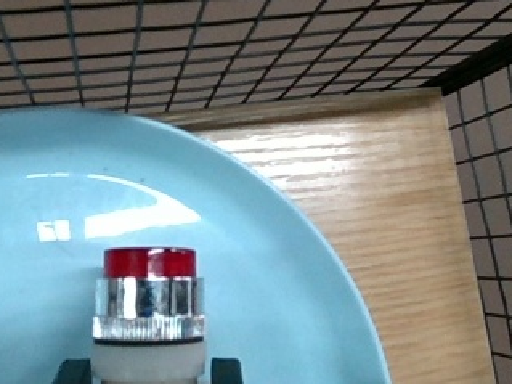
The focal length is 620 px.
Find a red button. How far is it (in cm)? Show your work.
Location: (122, 262)
Opposite edges: (105, 262), (195, 262)
Size in the image = 195 - 105 = 90 px
True size ≈ 2.2 cm
Depth = focal length * true size / size in the image = 620 * 2.2 / 90 = 15.2 cm
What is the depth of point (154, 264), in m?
0.15
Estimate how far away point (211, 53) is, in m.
0.26
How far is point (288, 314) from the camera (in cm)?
19.7
